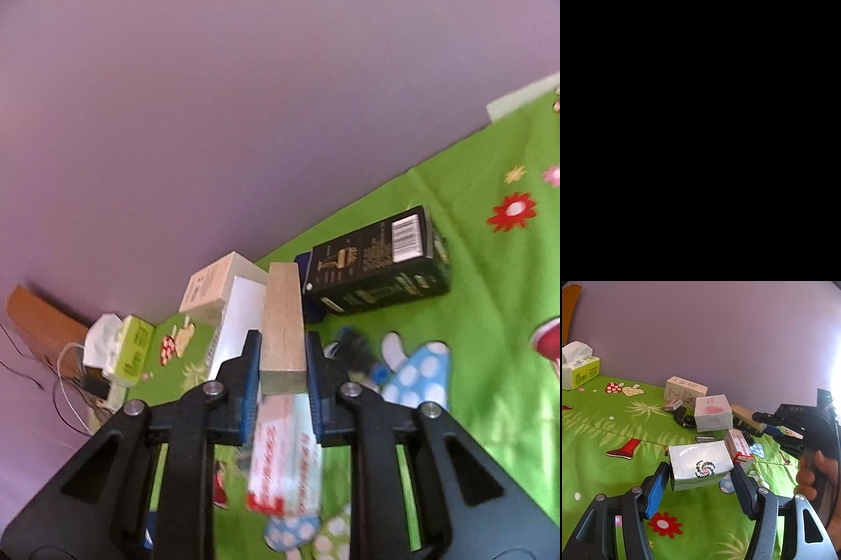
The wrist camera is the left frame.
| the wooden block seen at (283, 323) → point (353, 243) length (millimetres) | 70 |
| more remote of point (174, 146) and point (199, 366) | point (199, 366) |
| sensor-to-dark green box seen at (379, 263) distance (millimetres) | 138 |
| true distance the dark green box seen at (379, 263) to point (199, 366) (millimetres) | 253 |
